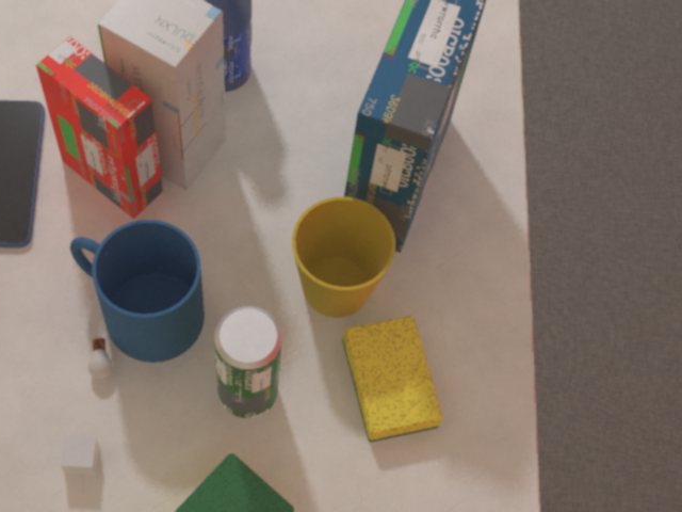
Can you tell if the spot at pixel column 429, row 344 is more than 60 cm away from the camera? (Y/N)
Y
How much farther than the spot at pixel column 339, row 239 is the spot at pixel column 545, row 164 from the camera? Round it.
Approx. 80 cm
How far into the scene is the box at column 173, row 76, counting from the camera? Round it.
Approx. 95 cm
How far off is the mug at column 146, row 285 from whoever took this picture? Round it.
Approx. 107 cm
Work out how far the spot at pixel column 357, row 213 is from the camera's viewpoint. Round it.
Approx. 104 cm
